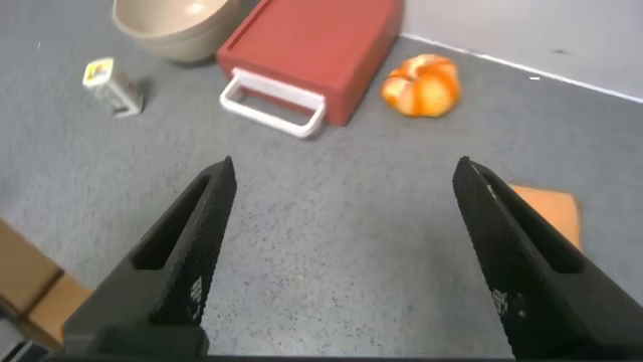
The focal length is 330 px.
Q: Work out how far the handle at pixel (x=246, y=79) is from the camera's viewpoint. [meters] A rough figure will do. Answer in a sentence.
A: The distance from the camera to the handle at pixel (x=246, y=79) is 0.47 m.
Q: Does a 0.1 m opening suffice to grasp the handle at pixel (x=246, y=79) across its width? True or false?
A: true
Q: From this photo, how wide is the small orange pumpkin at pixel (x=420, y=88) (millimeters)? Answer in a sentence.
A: The real-world width of the small orange pumpkin at pixel (x=420, y=88) is close to 99 mm.
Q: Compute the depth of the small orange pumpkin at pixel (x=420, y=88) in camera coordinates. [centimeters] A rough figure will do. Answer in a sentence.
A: From where the picture was taken, the small orange pumpkin at pixel (x=420, y=88) is about 43 cm away.
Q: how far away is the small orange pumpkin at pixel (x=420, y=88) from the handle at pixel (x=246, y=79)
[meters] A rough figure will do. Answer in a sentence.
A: A string stretched from the handle at pixel (x=246, y=79) to the small orange pumpkin at pixel (x=420, y=88) would measure 0.24 m.
